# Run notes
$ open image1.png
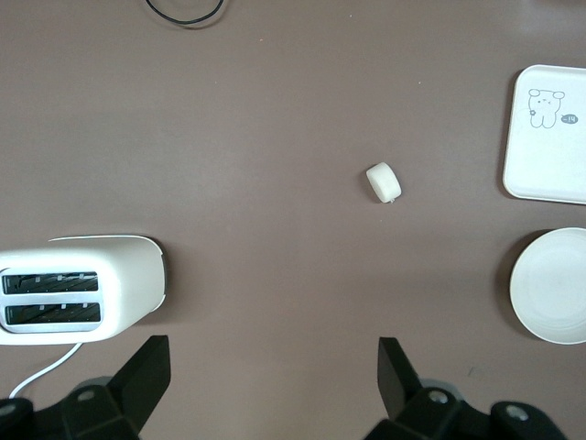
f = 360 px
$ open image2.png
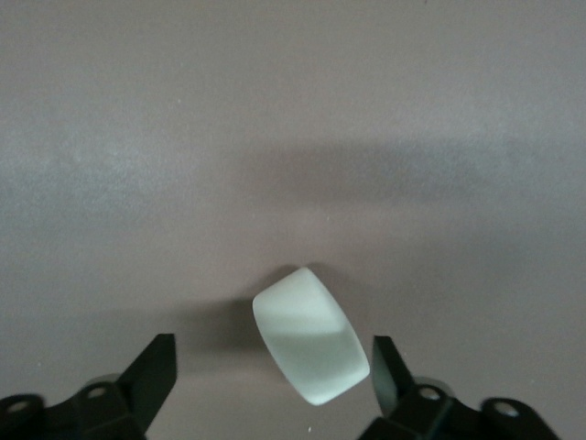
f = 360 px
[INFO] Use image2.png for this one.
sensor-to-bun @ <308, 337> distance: 0.151 m
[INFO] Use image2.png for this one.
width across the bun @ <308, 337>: 0.036 m
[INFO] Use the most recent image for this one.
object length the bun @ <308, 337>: 0.056 m
